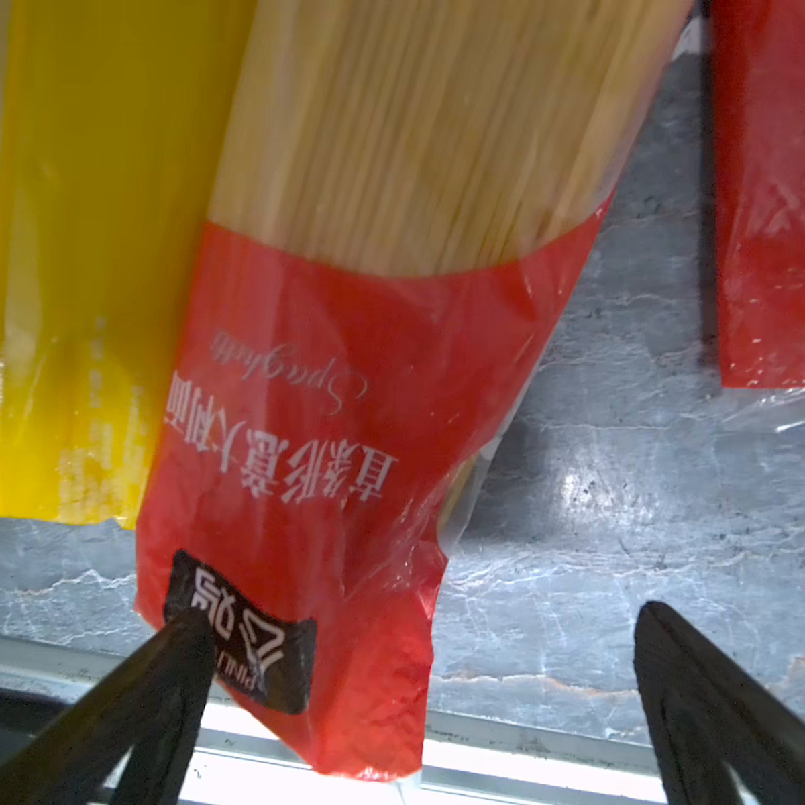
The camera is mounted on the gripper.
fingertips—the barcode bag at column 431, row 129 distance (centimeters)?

9.3 cm

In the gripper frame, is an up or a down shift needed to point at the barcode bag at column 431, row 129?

up

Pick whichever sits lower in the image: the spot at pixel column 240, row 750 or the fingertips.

the spot at pixel column 240, row 750

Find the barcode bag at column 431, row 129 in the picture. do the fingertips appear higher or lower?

lower

